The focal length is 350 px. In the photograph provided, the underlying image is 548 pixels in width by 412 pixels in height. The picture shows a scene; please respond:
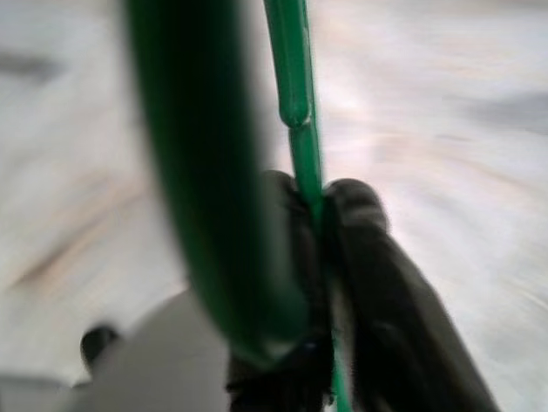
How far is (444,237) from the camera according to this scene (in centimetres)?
59.3

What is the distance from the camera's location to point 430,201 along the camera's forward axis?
1.970 feet

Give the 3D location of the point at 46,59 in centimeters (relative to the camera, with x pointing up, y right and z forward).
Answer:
(32.1, -50.0, 76.8)

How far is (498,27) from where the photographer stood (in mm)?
729

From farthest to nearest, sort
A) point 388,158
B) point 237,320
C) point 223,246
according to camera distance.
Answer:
point 388,158, point 223,246, point 237,320

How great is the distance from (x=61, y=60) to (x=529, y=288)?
1.021 metres

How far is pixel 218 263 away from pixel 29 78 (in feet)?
2.934

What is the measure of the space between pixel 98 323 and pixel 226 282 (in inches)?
25.45

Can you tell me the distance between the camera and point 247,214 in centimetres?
10.6

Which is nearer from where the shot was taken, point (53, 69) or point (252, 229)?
point (252, 229)

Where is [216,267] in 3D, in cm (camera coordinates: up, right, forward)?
(-1.9, -1.7, 10.6)

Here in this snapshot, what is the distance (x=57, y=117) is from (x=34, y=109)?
60 mm

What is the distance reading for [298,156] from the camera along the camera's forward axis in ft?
0.316

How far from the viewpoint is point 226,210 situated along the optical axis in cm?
11.2

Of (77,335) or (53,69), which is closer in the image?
(77,335)

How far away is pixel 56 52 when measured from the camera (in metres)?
0.766

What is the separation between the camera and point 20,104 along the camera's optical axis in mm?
766

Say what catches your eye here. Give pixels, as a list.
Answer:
- green wire hanger (295,100)
